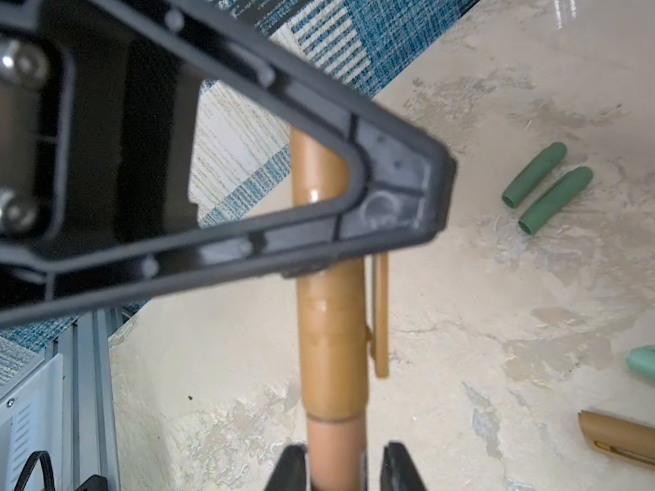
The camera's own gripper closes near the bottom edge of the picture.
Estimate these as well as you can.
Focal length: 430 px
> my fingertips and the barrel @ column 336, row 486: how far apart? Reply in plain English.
Distance from the claw tips to the barrel @ column 336, row 486 is estimated at 0.4 centimeters.
